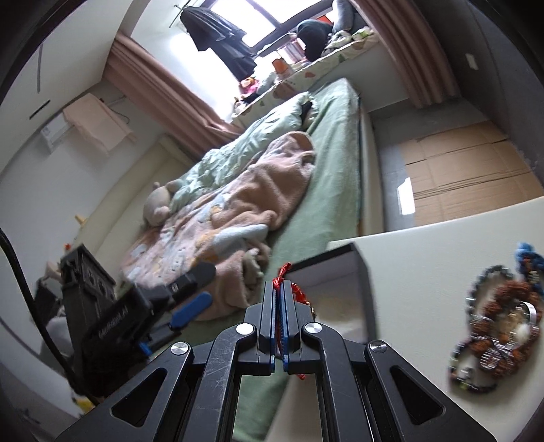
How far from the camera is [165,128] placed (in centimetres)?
184.5

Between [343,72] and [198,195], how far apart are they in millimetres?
1303

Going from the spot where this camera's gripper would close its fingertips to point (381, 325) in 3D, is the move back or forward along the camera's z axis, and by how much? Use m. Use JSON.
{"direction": "forward", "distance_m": 0.059}

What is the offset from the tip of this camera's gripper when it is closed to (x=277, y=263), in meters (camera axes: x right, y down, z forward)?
(0.003, 0.015, 0.241)

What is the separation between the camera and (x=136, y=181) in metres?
1.801

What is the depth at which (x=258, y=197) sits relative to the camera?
0.466 meters

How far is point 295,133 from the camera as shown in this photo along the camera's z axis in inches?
23.04

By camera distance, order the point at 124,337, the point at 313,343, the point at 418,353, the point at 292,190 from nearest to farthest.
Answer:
the point at 313,343, the point at 124,337, the point at 418,353, the point at 292,190

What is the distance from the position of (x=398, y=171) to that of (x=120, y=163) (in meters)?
2.418

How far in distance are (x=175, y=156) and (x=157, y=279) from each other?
6.601 ft

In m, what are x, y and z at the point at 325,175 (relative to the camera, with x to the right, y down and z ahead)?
(0.116, -0.135, 0.465)

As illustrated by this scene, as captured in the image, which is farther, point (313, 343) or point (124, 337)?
point (124, 337)

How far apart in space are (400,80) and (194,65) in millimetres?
2028

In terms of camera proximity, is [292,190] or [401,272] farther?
[292,190]

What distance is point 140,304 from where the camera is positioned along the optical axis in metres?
0.100

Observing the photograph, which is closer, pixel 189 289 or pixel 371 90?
pixel 189 289

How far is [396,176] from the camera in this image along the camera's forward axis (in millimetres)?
892

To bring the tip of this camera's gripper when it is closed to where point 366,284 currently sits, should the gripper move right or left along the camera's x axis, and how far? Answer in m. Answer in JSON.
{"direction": "right", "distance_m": 0.091}

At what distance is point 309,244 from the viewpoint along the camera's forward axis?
0.348 meters

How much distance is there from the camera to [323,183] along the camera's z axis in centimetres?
44.9

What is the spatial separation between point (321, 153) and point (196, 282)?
493mm

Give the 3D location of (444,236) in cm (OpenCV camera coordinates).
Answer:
(20.2, 0.3, 19.0)

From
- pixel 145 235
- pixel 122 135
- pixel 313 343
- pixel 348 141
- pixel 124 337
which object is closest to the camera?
pixel 313 343

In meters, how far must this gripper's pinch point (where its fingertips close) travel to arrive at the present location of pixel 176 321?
0.141

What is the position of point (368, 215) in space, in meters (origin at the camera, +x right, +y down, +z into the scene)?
(0.261, -0.053, 0.544)

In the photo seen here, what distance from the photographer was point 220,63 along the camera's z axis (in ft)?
6.089

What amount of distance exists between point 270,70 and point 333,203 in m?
2.281
